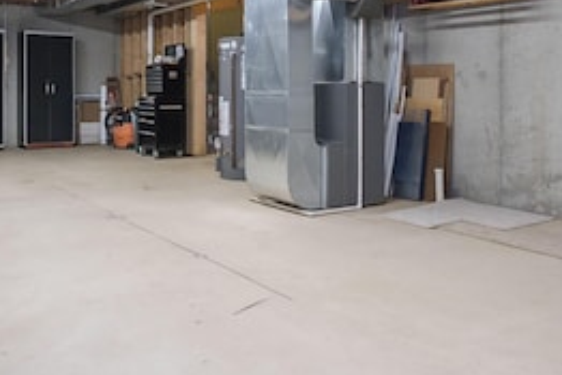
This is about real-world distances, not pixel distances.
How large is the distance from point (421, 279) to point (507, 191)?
7.16ft

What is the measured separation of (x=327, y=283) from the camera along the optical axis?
346cm

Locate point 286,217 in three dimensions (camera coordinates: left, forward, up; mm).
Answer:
(-36, 5152, -213)

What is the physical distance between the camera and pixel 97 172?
7651 millimetres

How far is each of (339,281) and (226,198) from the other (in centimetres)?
268

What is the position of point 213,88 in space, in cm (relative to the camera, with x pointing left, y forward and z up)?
(102, 953, 150)

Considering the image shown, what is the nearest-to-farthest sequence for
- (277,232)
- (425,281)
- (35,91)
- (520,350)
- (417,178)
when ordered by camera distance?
(520,350) → (425,281) → (277,232) → (417,178) → (35,91)

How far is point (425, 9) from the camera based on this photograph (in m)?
5.55

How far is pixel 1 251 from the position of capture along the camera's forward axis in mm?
4044

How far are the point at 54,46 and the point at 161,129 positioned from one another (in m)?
2.95

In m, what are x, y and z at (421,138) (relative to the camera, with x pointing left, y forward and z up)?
(-1.24, 5.77, 0.46)

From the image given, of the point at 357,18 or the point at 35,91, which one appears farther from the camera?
the point at 35,91

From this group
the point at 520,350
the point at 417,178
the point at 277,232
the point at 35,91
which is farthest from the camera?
the point at 35,91

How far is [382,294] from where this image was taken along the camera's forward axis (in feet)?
10.8

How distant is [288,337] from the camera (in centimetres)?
276

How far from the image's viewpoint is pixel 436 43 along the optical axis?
5769mm

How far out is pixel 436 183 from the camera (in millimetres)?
5680

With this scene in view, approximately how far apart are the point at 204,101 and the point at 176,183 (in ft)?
8.72

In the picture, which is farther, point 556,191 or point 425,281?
point 556,191

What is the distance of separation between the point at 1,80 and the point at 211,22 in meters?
3.53

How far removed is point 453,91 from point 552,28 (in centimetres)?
102

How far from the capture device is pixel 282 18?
17.1 feet

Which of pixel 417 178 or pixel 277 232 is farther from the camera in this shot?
pixel 417 178
